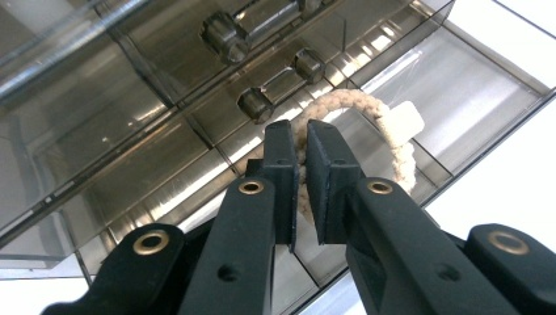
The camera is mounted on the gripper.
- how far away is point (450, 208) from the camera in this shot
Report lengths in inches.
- About 5.2 in.
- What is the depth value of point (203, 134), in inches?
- Point (203, 134) sits about 4.2 in away.
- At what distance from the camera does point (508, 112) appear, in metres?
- Around 0.144 m.
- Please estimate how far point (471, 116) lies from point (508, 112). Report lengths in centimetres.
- 1.7 cm or so.
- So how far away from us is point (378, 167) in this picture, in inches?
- It's 5.6 in away.
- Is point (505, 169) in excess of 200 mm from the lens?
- no
